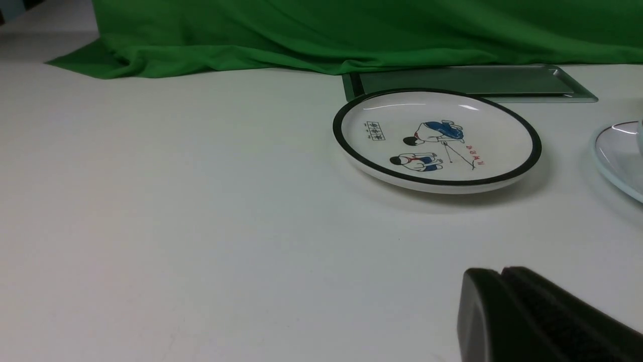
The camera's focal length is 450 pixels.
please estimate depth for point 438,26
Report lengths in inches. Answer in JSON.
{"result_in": 23.9}
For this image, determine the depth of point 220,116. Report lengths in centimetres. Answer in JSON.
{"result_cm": 50.4}
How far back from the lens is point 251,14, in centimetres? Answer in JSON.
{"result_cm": 59.2}
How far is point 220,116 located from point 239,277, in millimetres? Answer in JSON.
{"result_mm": 248}
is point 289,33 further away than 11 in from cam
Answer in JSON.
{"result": true}
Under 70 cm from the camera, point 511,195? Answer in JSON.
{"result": true}
